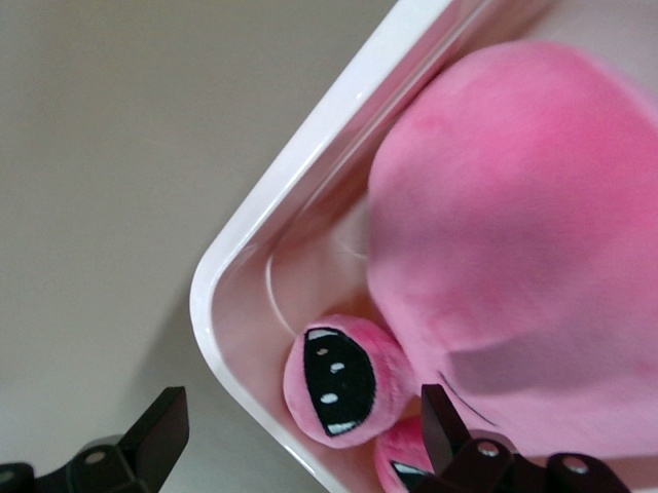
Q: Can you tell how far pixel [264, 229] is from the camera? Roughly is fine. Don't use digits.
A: sixteen centimetres
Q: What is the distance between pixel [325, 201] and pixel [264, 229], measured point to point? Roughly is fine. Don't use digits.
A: eleven centimetres
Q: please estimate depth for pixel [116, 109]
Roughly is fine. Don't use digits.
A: thirty-three centimetres
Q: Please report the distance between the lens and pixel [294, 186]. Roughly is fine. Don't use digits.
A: fourteen centimetres
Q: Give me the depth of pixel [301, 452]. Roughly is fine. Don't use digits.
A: twenty centimetres
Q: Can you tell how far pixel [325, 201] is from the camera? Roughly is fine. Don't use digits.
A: twenty-seven centimetres
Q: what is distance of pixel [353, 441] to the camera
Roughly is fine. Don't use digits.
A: eighteen centimetres
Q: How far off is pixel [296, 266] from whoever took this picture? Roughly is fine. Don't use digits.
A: twenty-five centimetres
